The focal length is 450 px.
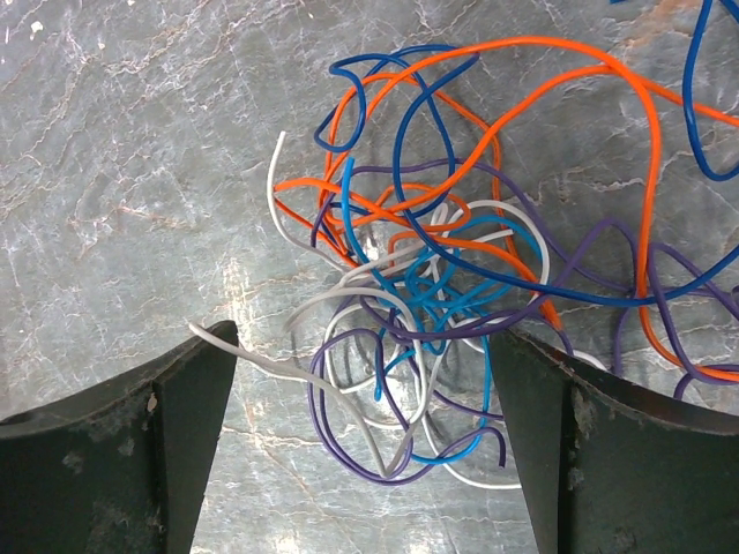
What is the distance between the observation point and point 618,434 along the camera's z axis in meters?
0.07

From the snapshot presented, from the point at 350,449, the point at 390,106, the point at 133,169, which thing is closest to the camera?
the point at 390,106

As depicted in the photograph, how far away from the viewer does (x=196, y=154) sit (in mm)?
198

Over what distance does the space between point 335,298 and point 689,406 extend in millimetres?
125

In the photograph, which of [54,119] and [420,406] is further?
[54,119]

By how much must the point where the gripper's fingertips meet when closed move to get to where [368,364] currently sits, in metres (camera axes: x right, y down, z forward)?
(0.003, 0.016, 0.031)

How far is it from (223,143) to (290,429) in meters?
0.13

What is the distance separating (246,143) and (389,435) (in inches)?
5.26

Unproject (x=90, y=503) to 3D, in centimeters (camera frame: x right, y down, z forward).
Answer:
(-4.4, 3.6, 7.1)

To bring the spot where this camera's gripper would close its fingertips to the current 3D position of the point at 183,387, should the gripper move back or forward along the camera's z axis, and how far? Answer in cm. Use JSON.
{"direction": "back", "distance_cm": 4.3}

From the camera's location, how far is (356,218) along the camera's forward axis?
0.17 meters

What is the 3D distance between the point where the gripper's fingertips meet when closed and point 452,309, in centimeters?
3.3

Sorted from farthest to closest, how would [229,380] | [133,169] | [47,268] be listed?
[47,268]
[133,169]
[229,380]

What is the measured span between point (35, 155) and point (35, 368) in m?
0.12

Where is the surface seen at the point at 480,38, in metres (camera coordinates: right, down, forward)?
(0.038, -0.079, 0.148)

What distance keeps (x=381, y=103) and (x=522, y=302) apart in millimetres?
87

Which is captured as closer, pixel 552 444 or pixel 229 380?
pixel 552 444

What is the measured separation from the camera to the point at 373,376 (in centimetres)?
18.1

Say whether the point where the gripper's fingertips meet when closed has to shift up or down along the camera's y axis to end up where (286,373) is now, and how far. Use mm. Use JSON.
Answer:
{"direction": "down", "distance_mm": 23}

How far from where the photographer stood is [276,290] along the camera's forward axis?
192 millimetres

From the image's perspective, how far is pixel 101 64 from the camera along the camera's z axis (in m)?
0.21

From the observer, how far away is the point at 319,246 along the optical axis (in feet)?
0.59

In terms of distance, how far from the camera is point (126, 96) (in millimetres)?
208

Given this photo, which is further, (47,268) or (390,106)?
(47,268)

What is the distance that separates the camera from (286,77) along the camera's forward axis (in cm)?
17.7

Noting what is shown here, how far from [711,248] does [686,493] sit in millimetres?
102

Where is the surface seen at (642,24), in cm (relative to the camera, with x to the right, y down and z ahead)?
(8.1, -7.5, 13.2)
